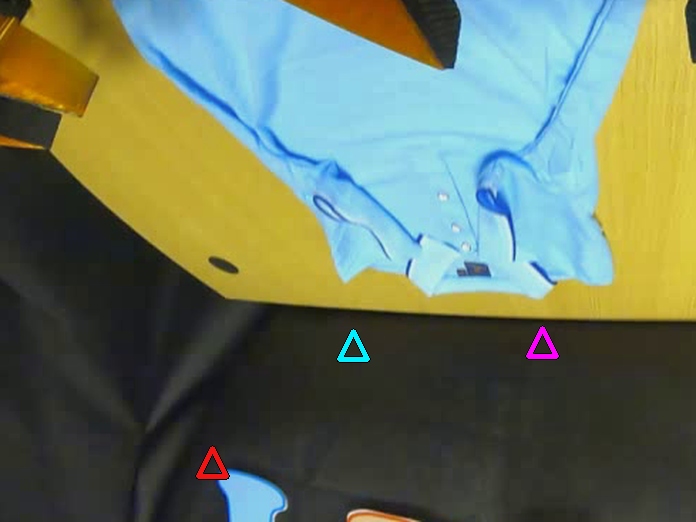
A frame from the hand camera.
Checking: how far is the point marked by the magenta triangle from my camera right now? 0.524 m
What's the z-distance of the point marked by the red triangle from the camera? 0.702 m
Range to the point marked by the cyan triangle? 0.677 m
